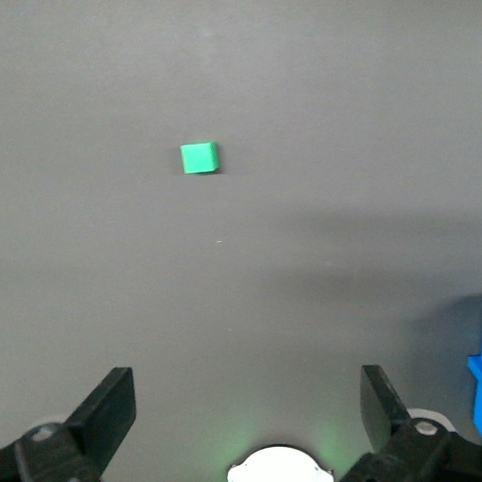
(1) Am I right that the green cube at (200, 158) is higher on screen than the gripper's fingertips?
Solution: yes
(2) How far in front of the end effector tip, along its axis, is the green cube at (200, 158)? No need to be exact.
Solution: ~34 centimetres
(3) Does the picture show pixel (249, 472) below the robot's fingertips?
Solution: yes
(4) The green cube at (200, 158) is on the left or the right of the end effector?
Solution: left
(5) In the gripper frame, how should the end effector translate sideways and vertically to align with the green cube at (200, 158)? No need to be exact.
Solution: left 8 centimetres and up 14 centimetres
